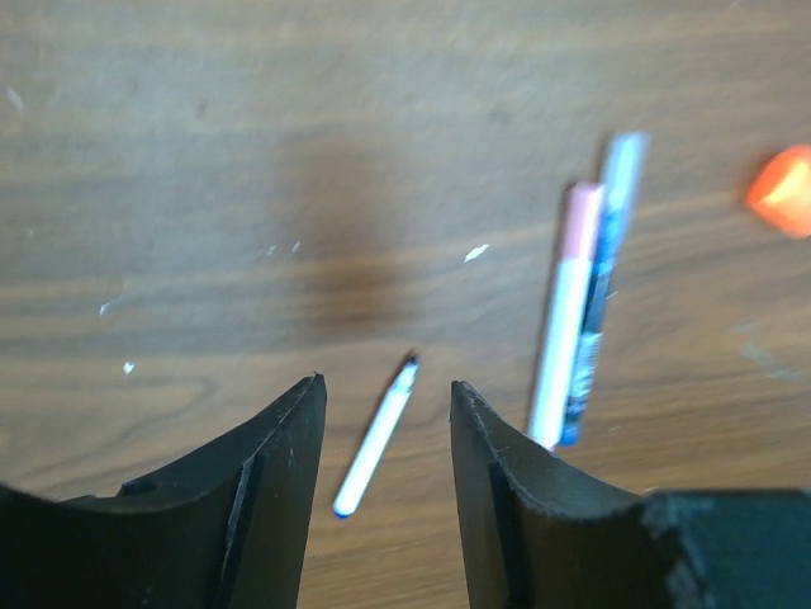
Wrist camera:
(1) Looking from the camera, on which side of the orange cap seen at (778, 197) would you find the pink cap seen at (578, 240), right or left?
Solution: left
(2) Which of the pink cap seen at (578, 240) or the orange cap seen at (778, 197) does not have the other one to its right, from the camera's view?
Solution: the orange cap
